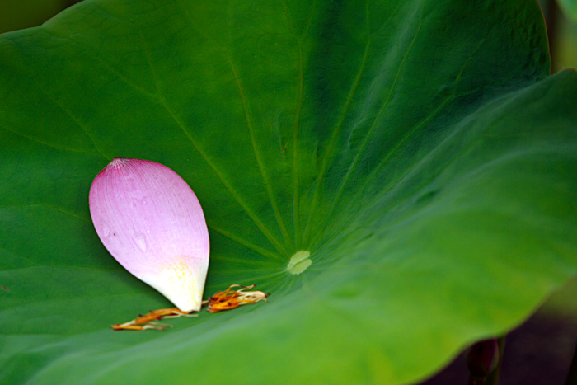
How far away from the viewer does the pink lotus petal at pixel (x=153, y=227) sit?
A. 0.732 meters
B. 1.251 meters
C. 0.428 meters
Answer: C. 0.428 meters
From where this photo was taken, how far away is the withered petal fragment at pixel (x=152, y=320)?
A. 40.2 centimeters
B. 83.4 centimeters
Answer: A. 40.2 centimeters
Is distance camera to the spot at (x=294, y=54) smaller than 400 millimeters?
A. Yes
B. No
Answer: B. No
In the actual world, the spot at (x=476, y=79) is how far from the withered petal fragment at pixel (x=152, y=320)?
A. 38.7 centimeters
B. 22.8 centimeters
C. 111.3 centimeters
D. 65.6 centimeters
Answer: B. 22.8 centimeters
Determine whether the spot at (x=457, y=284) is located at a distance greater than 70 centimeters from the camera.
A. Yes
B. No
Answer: B. No
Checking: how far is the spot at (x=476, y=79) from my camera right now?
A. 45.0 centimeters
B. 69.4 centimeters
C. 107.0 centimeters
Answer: A. 45.0 centimeters
